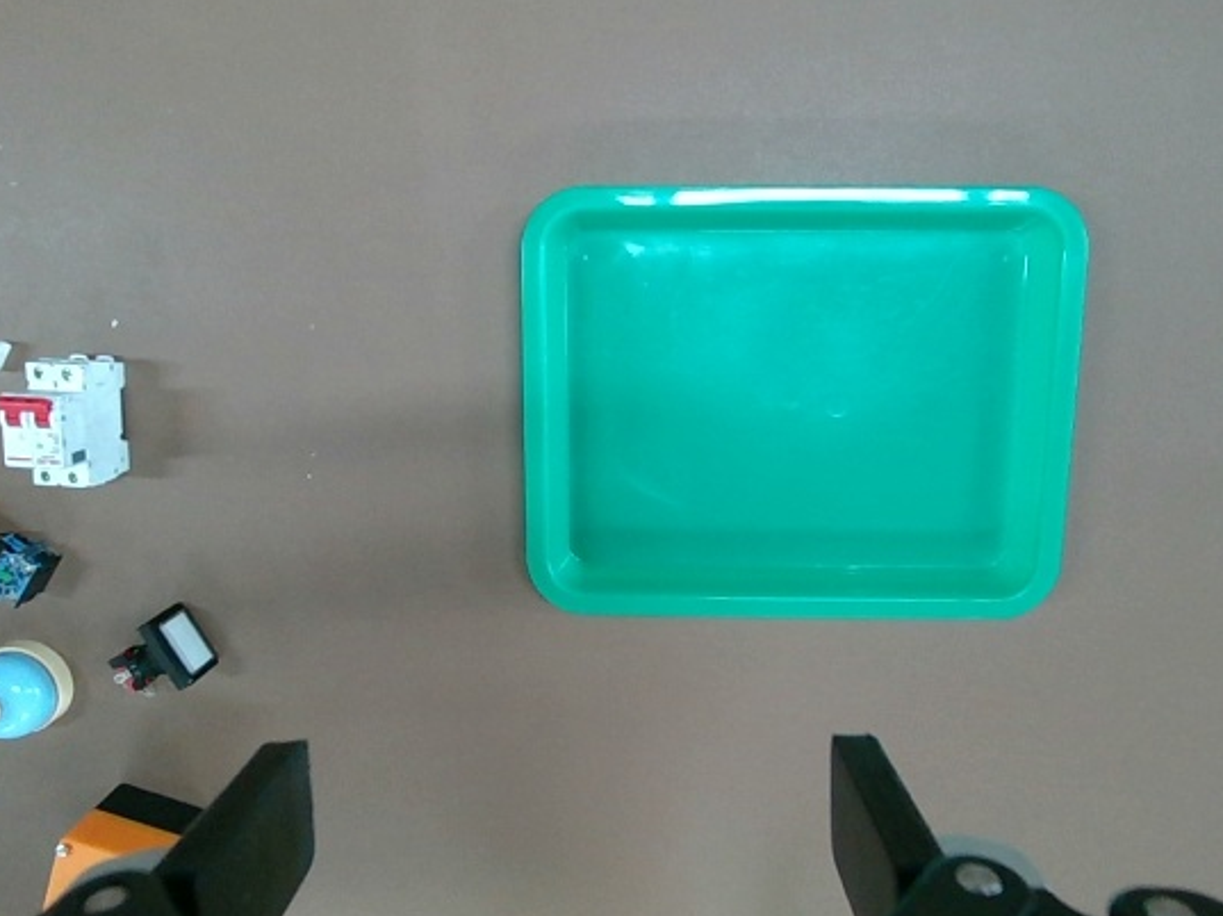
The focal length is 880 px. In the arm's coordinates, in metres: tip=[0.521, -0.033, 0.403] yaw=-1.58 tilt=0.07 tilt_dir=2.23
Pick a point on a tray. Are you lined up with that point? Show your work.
Tray: at (798, 395)
Going straight down, the gripper lands at: (643, 422)
Offset right in the image ≈ 0.098 m
Offset up in the image ≈ 0.017 m
Image right, in the arm's axes = (cos(yaw), sin(yaw)) = (cos(-1.58), sin(-1.58)) = (-0.009, -1.000)
Image up, in the arm's axes = (-sin(yaw), cos(yaw)) = (1.000, -0.009)
Move = offset right * image right + offset up * image up = 0.098 * (-0.009, -1.000) + 0.017 * (1.000, -0.009) = (0.016, -0.098) m
Goal = tip + move = (0.521, -0.033) + (0.016, -0.098) = (0.537, -0.131) m
Distance to move = sqrt(0.016^2 + (-0.098)^2) = 0.099 m
Lined up (within 0.02 m)? 0.099 >= 0.02, so no
